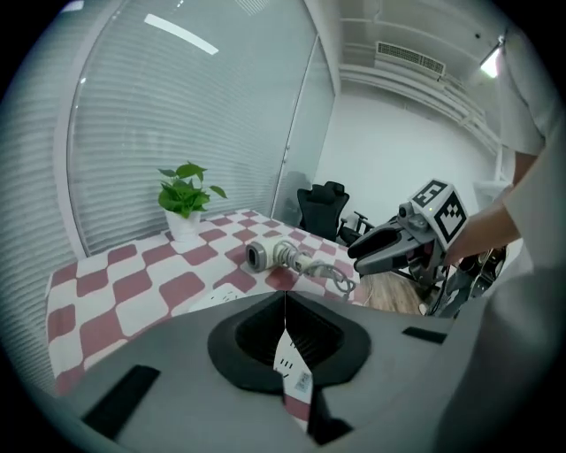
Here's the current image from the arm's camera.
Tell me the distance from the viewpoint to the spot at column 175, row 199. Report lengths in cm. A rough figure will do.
about 29 centimeters
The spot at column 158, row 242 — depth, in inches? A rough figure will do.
about 12 inches
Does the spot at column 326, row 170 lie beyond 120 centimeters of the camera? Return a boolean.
true
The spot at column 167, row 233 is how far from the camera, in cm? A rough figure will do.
about 34 centimeters
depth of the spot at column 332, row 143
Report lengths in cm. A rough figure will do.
about 174 centimeters
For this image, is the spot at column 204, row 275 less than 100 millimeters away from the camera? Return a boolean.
false
